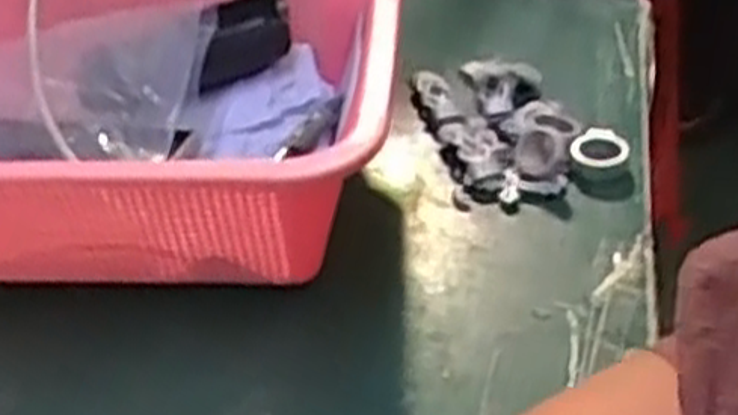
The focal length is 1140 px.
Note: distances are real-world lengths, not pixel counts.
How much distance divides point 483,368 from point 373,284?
6.6 centimetres

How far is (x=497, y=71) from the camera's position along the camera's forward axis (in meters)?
0.559

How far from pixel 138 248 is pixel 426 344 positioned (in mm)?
119

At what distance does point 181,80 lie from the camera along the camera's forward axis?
0.501 m

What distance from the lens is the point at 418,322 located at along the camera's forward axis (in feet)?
1.495

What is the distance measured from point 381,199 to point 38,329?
0.168 meters

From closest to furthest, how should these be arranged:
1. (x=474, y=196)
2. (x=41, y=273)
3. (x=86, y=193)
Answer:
(x=86, y=193)
(x=41, y=273)
(x=474, y=196)

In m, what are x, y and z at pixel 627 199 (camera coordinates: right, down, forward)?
(0.111, -0.003, 0.508)

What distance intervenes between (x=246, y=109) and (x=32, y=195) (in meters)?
0.138

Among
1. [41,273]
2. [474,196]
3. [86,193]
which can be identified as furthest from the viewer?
[474,196]

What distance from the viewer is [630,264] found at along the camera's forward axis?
47.9cm

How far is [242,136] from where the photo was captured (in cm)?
52.6

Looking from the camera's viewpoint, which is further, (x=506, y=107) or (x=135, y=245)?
(x=506, y=107)

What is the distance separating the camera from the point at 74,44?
1.714 feet

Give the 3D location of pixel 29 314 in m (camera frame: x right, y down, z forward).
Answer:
(-0.142, 0.045, 0.466)

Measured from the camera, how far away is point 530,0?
0.657 m

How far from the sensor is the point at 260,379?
434mm

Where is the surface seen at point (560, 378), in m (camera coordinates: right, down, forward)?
(0.071, 0.063, 0.433)

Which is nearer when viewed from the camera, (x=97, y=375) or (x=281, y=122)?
(x=97, y=375)

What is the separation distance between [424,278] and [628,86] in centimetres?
17.3

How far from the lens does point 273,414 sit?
419 millimetres

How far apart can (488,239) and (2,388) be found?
0.688 feet
